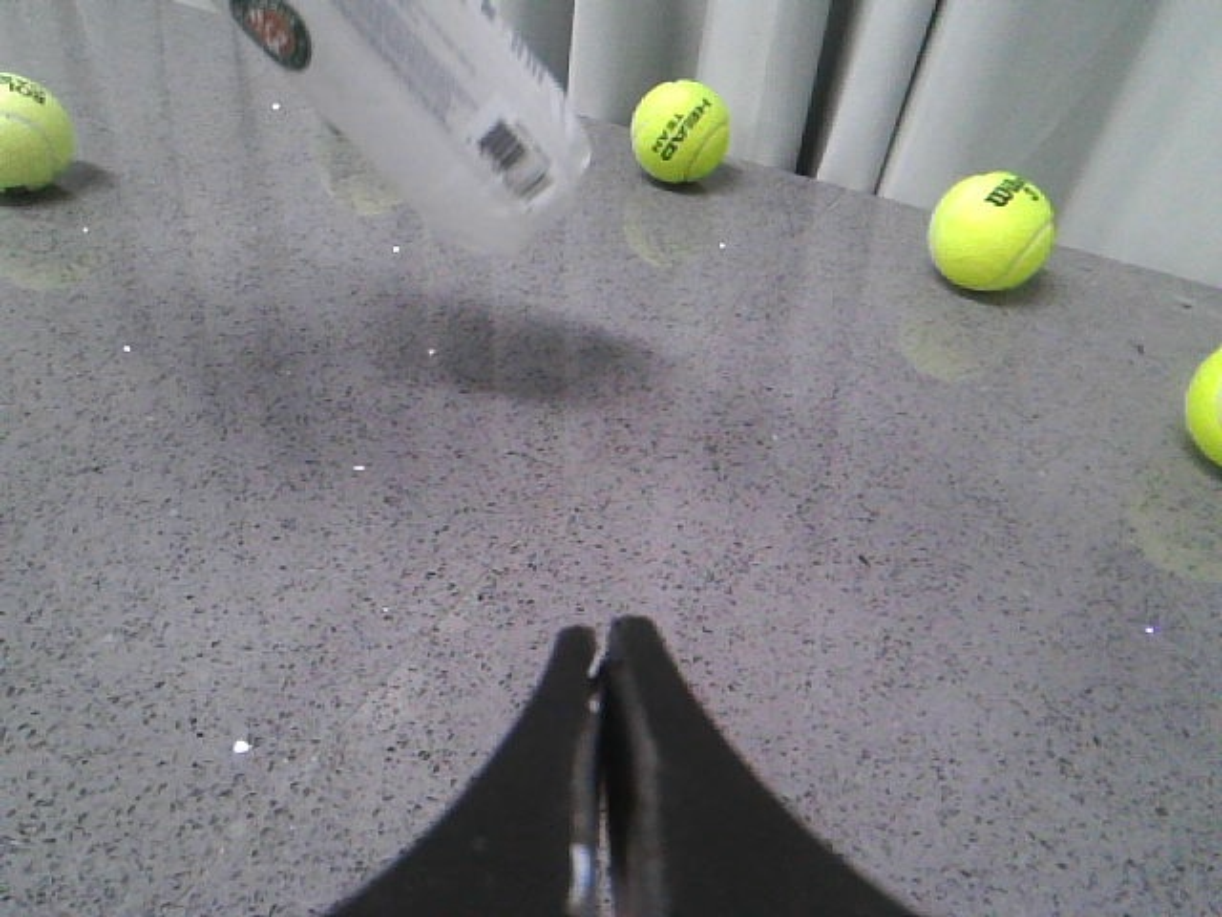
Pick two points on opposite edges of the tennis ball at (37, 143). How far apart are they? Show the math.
True size ≈ 5.9 cm
Edges: (37, 83), (37, 188)
Size in pixels = 188 - 83 = 105 px
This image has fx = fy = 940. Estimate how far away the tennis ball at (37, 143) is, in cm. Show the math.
Distance from the camera = focal length * true size / size in pixels = 940 * 5.9 / 105 = 52.8 cm
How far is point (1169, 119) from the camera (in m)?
0.584
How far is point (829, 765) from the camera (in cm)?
30.3
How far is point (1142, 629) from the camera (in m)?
0.360
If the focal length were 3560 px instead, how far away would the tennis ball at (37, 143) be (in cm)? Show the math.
Distance from the camera = focal length * true size / size in pixels = 3560 * 5.9 / 105 = 200.0 cm
